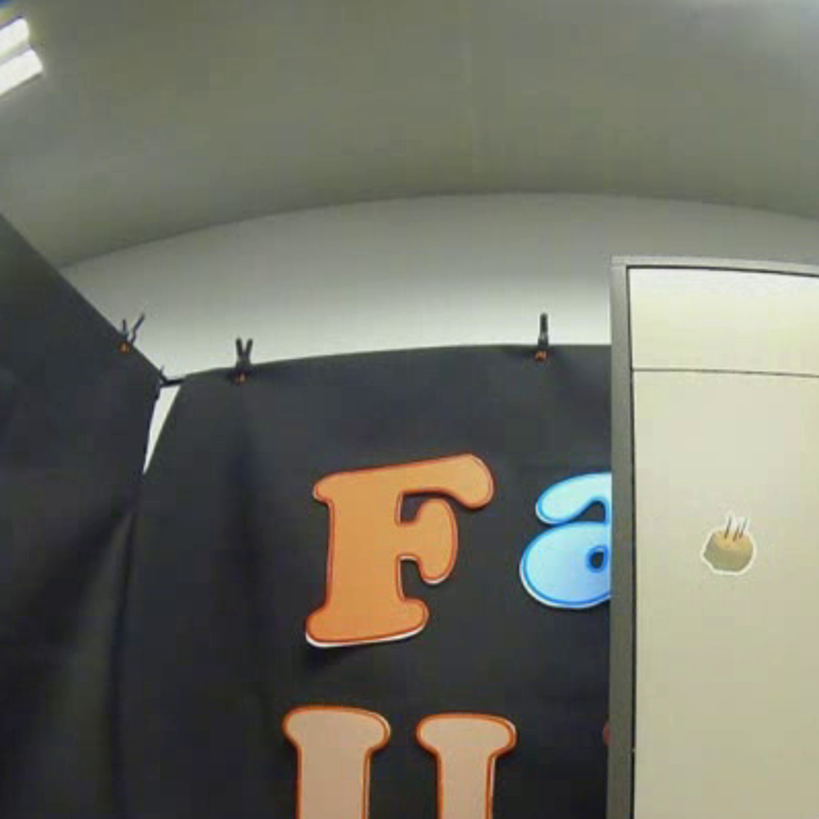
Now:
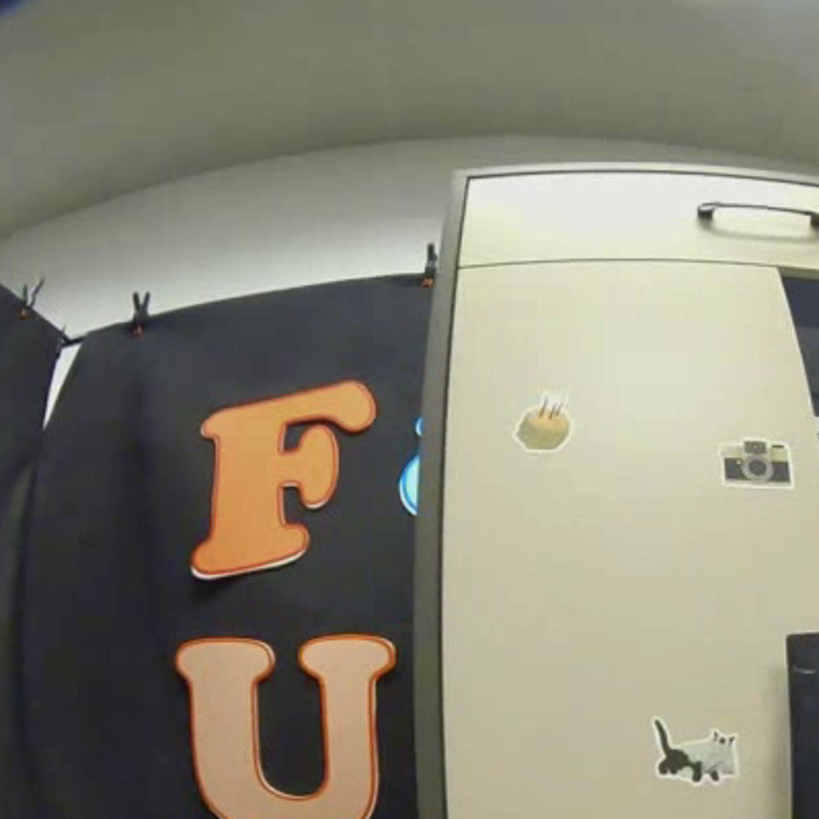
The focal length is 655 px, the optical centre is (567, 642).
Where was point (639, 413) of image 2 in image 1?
[813, 537]
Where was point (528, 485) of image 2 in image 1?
[713, 603]
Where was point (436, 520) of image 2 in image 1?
[627, 629]
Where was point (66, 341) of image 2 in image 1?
[165, 382]
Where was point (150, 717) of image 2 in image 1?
[253, 778]
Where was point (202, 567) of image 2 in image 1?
[317, 635]
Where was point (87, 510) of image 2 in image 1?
[192, 563]
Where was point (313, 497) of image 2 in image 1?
[431, 572]
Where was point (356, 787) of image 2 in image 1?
out of view
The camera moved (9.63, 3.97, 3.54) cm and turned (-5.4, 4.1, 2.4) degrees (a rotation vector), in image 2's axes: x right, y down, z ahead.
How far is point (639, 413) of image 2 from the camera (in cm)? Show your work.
Match in image 1: (813, 537)
Lens distortion: too large to triangulate
Depth ≈ 42.4 cm
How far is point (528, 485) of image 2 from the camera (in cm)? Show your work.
Match in image 1: (713, 603)
Lens distortion: too large to triangulate
Depth ≈ 41.9 cm
